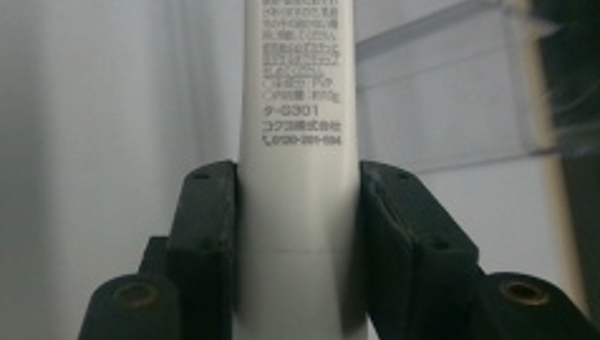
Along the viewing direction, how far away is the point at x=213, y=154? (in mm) 173mm from the camera.
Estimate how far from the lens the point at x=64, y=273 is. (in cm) I'd estimate 13.3cm.
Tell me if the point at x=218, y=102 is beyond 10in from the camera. No
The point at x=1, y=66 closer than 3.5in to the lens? No
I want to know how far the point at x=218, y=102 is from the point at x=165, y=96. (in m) 0.020m
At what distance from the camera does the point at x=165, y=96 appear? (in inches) I'd estimate 6.4in.
